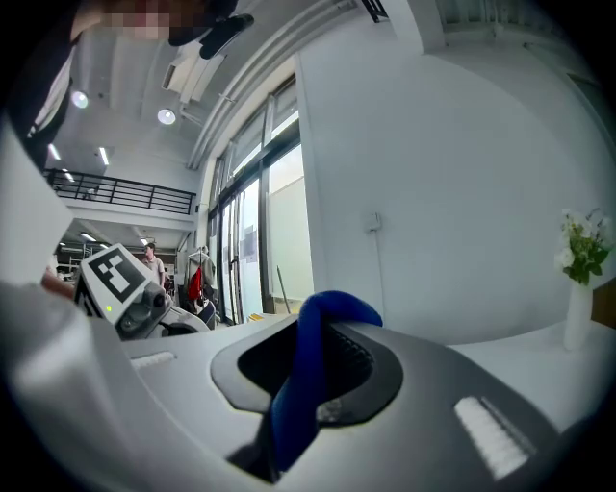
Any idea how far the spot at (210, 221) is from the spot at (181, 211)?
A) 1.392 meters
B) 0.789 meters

A) 1.392 meters

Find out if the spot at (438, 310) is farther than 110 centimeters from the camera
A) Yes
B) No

B) No

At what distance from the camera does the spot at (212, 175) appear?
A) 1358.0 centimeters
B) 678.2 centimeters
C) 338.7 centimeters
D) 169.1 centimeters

C) 338.7 centimeters

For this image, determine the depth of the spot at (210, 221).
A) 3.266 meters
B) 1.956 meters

A) 3.266 meters

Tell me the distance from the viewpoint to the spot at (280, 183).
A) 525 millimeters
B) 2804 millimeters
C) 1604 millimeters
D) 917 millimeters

C) 1604 millimeters

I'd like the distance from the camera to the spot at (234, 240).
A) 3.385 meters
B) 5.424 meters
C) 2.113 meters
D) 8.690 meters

C) 2.113 meters

